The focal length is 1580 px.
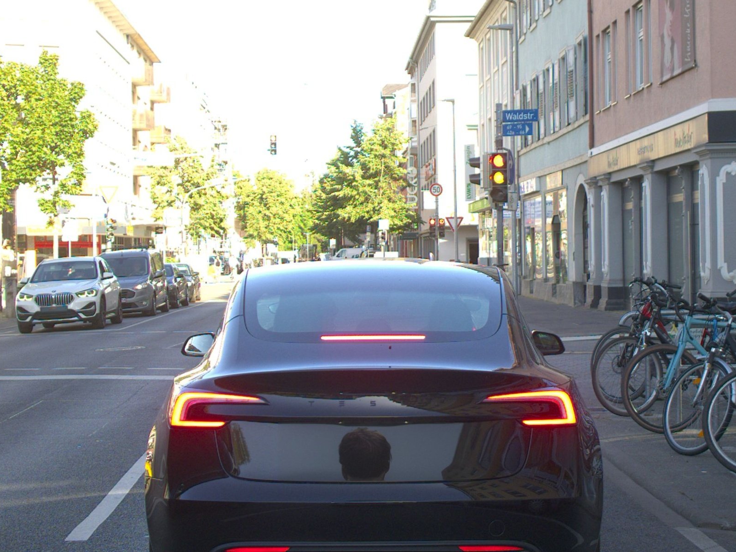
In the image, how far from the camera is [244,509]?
5.73 metres

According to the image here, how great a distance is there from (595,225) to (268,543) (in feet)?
124

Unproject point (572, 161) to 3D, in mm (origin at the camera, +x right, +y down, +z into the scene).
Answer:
(5932, -3321, 45851)

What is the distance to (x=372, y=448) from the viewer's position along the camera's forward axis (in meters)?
5.76

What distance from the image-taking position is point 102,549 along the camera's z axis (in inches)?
316

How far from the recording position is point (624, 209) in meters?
37.3

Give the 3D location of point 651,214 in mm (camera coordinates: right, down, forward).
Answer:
(6317, -1373, 35075)

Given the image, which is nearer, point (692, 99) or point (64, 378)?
point (64, 378)

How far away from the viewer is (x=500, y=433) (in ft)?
18.7

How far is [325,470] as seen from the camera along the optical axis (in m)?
5.74

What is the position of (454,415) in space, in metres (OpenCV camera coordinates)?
(0.31, 0.50, 5.72)

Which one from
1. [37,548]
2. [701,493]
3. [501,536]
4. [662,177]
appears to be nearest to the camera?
[501,536]

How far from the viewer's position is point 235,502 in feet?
18.8

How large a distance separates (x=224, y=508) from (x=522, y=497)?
1.09m

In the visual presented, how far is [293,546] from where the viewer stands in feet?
18.7

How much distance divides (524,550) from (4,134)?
41.1m

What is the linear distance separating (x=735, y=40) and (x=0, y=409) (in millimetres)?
16290

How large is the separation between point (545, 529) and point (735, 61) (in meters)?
22.7

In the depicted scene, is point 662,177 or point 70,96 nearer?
point 662,177

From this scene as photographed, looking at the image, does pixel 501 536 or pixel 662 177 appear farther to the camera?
pixel 662 177

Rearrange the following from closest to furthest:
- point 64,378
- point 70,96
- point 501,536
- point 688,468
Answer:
point 501,536 → point 688,468 → point 64,378 → point 70,96

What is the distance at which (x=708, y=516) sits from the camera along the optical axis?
8966 millimetres

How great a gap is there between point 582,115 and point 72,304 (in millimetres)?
16545
